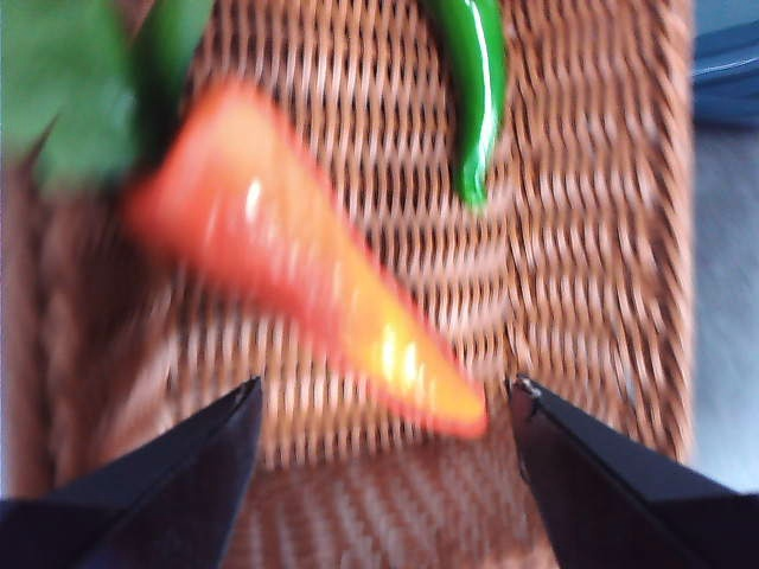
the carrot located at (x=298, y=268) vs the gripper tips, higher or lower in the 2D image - Higher.
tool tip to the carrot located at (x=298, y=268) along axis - 1.0 cm.
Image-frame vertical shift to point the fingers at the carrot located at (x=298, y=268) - Up.
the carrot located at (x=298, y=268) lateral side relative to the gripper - Left.
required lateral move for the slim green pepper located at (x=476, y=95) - Right.
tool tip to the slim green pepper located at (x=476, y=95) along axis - 9.0 cm.
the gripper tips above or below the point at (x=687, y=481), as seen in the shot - Above.
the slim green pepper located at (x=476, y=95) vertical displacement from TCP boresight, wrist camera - Up by 6.8 cm.
